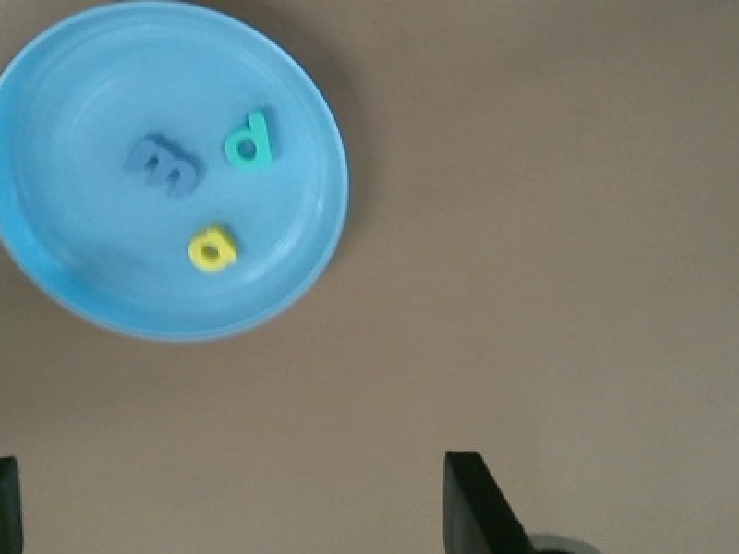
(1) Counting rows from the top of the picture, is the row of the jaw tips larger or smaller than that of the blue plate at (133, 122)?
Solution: larger
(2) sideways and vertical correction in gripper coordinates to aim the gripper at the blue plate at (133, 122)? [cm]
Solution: left 7.0, up 8.2
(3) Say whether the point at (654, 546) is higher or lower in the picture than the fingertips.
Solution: lower
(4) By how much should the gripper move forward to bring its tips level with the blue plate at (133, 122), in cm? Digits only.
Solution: 23.3
